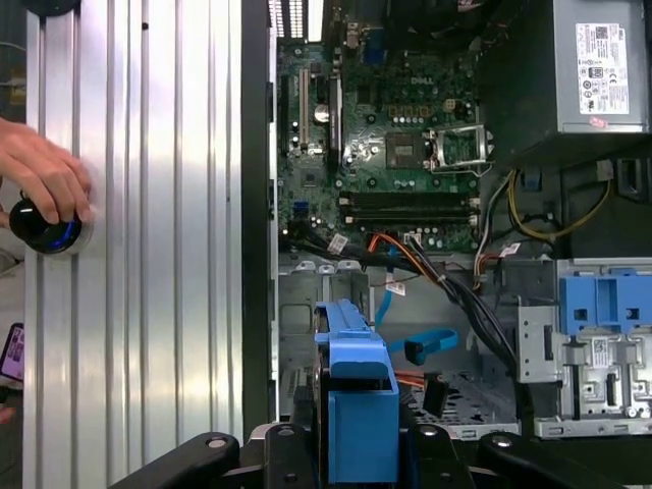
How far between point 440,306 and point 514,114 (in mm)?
225

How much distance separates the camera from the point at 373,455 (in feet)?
0.374

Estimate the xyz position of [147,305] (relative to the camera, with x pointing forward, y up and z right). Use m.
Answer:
(0.472, -0.066, -0.207)

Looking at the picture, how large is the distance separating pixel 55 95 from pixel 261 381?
0.431 metres

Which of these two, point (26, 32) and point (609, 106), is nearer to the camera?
point (609, 106)

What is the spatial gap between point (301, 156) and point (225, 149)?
0.309ft

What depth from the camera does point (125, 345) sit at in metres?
0.469

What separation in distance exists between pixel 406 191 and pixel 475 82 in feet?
0.514

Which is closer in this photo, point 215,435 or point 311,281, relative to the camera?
point 215,435

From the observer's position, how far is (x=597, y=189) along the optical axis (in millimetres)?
423

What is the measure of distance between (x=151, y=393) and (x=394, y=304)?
0.303 m

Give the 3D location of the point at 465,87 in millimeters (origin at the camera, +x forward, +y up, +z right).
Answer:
(475, 192, 167)

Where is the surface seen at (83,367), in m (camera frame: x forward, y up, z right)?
(0.464, -0.137, -0.279)

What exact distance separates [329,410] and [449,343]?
203 millimetres

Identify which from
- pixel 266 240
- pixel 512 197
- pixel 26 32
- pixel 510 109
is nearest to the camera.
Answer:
pixel 266 240

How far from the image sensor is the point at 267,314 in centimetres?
30.2

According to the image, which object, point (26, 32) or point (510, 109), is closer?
point (510, 109)

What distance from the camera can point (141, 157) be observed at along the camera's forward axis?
18.85 inches

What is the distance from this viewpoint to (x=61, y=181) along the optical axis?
16.40 inches

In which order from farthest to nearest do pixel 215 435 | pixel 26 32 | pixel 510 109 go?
pixel 26 32
pixel 510 109
pixel 215 435

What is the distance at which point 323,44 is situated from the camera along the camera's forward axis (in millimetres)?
470

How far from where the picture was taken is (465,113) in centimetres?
47.2

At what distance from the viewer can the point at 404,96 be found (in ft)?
1.549
